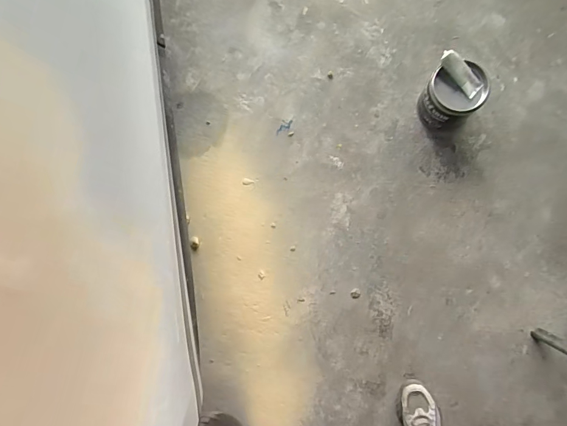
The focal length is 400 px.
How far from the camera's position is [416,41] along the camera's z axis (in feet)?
3.973

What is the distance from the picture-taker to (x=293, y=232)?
122.0cm

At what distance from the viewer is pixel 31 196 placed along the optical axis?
41.7 cm

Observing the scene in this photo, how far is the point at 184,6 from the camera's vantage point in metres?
1.313

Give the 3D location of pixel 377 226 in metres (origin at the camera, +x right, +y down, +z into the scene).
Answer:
(0.287, 0.040, 1.208)

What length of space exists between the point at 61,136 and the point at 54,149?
0.094 feet

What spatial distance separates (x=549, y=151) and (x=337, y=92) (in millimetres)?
664

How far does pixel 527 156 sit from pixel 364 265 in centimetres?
59.1

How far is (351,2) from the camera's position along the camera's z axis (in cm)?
126.5

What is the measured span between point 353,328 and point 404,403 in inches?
9.64

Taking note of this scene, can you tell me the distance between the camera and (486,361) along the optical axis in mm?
1168

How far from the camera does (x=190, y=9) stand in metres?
1.312

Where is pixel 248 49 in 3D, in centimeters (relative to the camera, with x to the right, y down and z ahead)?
(-11.3, -52.8, 128.0)

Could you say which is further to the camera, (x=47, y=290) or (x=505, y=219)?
(x=505, y=219)

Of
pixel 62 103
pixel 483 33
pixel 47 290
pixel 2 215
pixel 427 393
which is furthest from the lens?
pixel 483 33

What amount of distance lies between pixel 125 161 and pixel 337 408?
0.948 m

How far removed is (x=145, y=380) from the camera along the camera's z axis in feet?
1.878

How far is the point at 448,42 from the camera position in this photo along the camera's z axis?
4.063ft

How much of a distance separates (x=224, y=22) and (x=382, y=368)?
1.195 m

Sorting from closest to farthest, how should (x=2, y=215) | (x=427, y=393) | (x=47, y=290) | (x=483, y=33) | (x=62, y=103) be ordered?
(x=2, y=215)
(x=47, y=290)
(x=62, y=103)
(x=427, y=393)
(x=483, y=33)

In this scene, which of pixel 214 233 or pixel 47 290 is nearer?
pixel 47 290

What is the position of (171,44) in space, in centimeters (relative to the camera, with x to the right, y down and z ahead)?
(-36.6, -55.4, 130.0)
